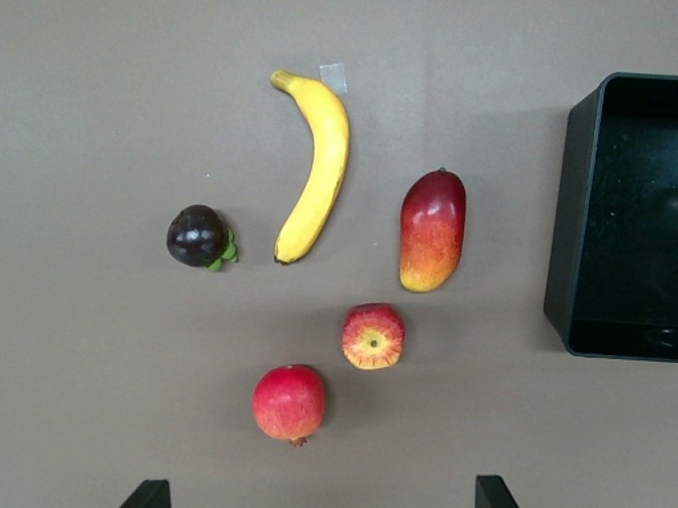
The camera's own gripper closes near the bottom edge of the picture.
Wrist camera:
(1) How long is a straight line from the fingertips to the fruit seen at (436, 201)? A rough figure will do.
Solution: 36 cm.
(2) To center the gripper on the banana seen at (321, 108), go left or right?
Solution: From what I can see, left.
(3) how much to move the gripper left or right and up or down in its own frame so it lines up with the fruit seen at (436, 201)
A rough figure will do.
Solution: The gripper should go 8 cm right and 12 cm up.
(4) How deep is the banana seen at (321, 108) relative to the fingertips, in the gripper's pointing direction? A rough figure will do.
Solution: 35 cm or so.
